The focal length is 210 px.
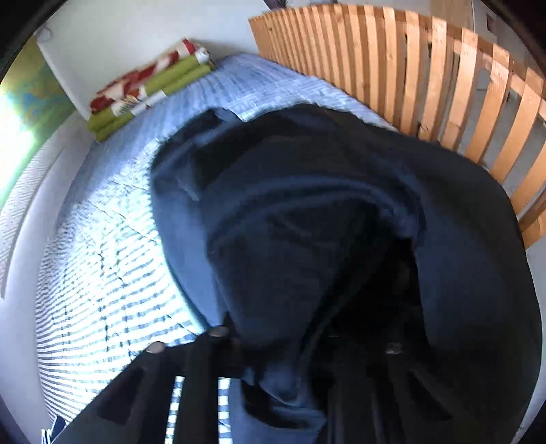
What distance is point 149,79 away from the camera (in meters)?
0.825

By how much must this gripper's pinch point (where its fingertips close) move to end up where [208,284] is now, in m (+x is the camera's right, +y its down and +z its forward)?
(-0.057, 0.007, 0.043)

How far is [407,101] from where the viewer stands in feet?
0.932

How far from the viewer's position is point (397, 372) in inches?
1.90

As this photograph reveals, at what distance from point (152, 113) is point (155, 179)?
3.314ft

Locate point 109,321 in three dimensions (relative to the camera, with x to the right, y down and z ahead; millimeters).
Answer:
(-331, 178, 302)

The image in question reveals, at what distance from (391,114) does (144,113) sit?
1265 millimetres

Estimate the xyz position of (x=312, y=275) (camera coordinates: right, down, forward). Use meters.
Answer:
(0.015, 0.016, 0.079)

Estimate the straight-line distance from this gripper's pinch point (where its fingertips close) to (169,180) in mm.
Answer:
184

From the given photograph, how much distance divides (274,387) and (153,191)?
0.784 ft

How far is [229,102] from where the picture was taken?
0.618 metres

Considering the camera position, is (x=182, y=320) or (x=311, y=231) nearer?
(x=311, y=231)

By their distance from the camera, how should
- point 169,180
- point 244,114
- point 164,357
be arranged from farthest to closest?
point 244,114 → point 169,180 → point 164,357

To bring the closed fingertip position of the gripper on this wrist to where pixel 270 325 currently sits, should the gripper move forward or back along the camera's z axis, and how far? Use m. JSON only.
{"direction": "back", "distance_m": 0.053}

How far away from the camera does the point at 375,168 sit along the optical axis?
0.274 ft

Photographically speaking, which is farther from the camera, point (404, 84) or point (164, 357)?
point (404, 84)

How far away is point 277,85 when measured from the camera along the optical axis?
59.9 cm

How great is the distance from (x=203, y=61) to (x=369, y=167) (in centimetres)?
139.5

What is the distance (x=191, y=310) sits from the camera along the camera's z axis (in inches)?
7.30

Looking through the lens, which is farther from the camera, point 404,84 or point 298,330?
point 404,84

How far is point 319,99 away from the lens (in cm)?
49.2

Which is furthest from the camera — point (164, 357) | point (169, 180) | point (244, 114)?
point (244, 114)

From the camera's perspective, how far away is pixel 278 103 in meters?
0.521

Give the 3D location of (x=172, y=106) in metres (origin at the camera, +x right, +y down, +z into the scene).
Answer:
(-0.497, -0.627, 0.808)

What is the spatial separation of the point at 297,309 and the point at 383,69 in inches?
19.06

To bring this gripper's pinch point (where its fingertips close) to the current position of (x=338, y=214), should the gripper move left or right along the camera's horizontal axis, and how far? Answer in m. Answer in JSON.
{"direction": "right", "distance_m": 0.026}

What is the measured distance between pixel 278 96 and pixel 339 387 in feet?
2.252
